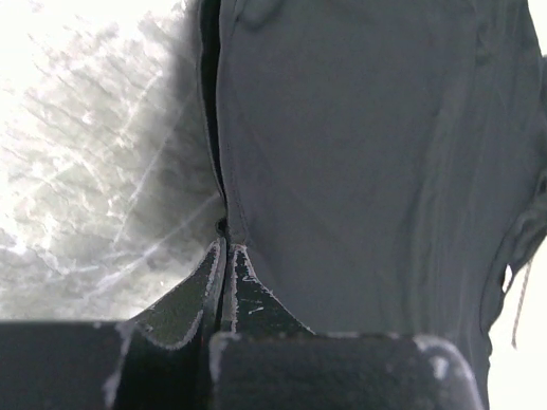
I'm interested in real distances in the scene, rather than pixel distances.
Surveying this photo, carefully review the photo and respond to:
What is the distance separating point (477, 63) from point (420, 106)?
10.3 cm

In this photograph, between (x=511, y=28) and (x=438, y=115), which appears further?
(x=511, y=28)

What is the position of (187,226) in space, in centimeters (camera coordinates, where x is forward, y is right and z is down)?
(24.5, -5.1, 1.3)

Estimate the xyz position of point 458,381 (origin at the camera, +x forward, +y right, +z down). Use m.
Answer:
(0.032, 0.014, 0.013)

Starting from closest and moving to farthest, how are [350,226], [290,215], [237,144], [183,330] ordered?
[183,330], [237,144], [290,215], [350,226]

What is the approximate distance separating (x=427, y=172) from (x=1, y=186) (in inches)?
13.81

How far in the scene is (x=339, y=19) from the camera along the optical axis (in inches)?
11.58

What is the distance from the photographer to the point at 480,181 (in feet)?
1.574

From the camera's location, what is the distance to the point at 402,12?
0.335 m

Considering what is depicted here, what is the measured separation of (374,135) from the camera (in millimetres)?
343

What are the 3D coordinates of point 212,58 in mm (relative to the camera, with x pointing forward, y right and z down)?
(232, -35, -83)

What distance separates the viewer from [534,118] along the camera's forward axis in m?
0.543

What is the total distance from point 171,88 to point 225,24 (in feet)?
0.158

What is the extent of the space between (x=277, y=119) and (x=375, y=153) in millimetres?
109

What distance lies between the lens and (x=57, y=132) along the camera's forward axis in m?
0.188

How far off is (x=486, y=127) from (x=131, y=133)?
15.71 inches

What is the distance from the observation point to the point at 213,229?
0.844ft

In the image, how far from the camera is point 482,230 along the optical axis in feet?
1.681

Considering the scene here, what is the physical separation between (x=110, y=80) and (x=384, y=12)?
0.223 meters

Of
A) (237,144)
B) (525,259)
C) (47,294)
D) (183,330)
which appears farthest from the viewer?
(525,259)

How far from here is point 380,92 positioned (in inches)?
13.30

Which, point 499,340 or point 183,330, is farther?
point 499,340

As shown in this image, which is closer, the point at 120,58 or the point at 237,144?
the point at 120,58
